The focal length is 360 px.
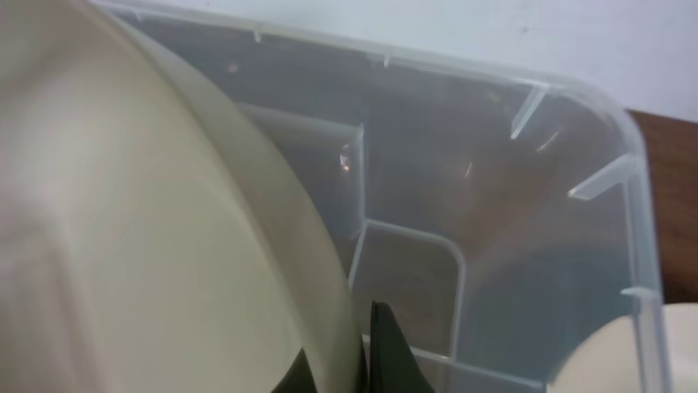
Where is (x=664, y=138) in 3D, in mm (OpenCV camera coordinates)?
(261, -47, 286)

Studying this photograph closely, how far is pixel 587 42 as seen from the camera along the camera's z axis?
0.845ft

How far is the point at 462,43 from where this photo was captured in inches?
11.30

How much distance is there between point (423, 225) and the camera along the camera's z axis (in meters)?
0.245

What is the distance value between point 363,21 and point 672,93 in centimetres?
25.0

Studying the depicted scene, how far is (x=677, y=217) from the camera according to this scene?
254mm

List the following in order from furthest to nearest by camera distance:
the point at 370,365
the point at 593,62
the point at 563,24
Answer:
the point at 593,62 → the point at 563,24 → the point at 370,365

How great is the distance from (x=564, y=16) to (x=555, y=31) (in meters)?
0.012

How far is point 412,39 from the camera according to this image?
296 millimetres

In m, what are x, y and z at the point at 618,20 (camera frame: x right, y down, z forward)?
(0.186, -0.119, 0.239)

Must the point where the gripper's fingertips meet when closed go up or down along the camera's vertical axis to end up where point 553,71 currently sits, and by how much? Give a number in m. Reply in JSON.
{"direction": "up", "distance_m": 0.136}

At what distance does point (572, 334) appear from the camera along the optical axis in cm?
21.7

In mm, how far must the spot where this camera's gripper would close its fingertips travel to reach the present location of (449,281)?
154

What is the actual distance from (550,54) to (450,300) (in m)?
0.206

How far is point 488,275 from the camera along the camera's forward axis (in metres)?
0.235

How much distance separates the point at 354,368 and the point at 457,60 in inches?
11.58

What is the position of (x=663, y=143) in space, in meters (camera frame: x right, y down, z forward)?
(0.258, -0.042, 0.284)

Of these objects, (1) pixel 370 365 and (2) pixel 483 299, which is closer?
(1) pixel 370 365

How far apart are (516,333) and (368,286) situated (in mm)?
96

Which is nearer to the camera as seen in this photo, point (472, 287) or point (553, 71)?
point (472, 287)

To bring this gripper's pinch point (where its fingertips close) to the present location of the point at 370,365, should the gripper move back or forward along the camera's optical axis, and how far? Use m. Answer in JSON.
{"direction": "back", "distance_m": 0.029}

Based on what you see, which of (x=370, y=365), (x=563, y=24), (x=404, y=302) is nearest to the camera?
(x=370, y=365)

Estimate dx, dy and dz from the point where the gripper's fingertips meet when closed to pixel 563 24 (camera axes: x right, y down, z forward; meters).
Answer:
(0.156, -0.157, 0.156)

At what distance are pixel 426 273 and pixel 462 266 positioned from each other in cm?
2.5

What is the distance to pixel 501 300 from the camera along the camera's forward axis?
8.96 inches

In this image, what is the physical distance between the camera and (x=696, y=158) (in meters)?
0.277

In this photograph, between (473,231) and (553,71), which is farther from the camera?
(553,71)
